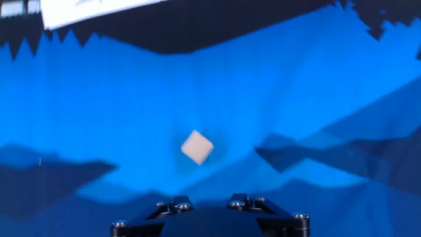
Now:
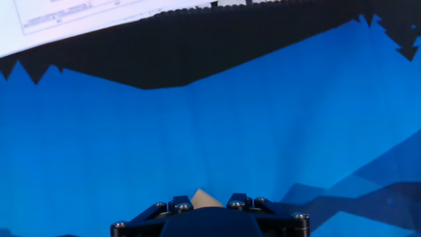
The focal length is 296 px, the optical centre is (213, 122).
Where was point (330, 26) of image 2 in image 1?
[308, 11]
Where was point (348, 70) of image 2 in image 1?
[323, 49]
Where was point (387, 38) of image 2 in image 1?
[359, 21]
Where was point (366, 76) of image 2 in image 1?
[338, 55]
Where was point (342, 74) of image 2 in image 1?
[318, 53]
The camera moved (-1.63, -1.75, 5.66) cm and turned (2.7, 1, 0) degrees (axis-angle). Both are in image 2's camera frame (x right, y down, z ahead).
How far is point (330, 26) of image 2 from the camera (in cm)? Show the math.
Same point in image 1: (308, 11)
Lens distortion: small
Corrected for the turn = (308, 11) rotated by (-2.7, -1, 0) degrees = (301, 27)
Disparity in x = 301 − 330 = -29 px
Pixels from centre = 301 − 213 = 88 px
Depth = (focal length × move right − pixels from centre × move ahead) ÷ disparity = (296 × (-1.63) − 88 × 5.66) ÷ (-29) = (-482.48 − 498.08) ÷ (-29) = -980.56 ÷ (-29) = 33.8 cm
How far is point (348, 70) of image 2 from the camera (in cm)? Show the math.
Same point in image 1: (323, 49)
Lens distortion: small
Corrected for the turn = (323, 49) rotated by (-2.7, -1, 0) degrees = (316, 64)
Disparity in x = 316 − 348 = -32 px
Pixels from centre = 316 − 213 = 103 px
Depth = (focal length × move right − pixels from centre × move ahead) ÷ disparity = (296 × (-1.63) − 103 × 5.66) ÷ (-32) = (-482.48 − 582.98) ÷ (-32) = -1065.46 ÷ (-32) = 33.3 cm
